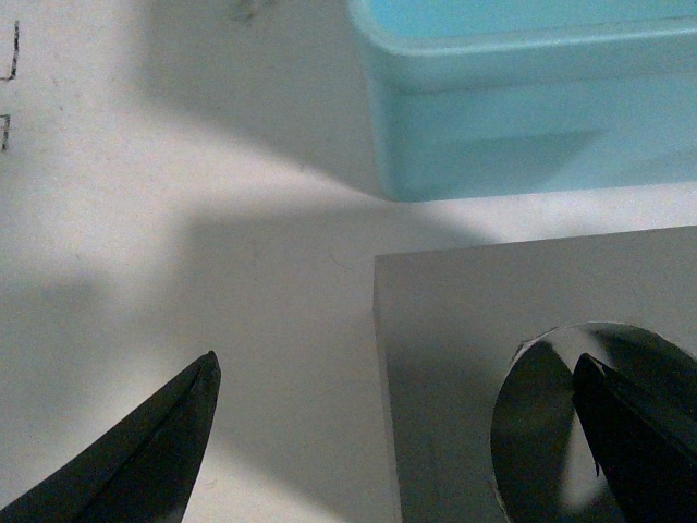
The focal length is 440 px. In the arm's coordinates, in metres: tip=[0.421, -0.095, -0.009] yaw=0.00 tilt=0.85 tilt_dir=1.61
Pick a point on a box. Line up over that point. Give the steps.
Box: at (499, 97)
Where the gripper would land: (386, 359)
Error right in the image ≈ 0.026 m
Error up in the image ≈ 0.060 m
Image right, in the arm's axes = (cos(yaw), sin(yaw)) = (cos(0.00), sin(0.00)) = (1.000, 0.000)
Image up, in the arm's axes = (-sin(yaw), cos(yaw)) = (0.000, 1.000)
Move = error right × image right + error up × image up = 0.026 × (1.000, 0.000) + 0.060 × (0.000, 1.000) = (0.026, 0.060) m
Target = tip + move = (0.421, -0.095) + (0.026, 0.060) = (0.447, -0.035) m
Distance to move = √(0.026² + 0.060²) = 0.065 m
Already lined up (within 0.02 m)? 0.065 ≥ 0.02, so no
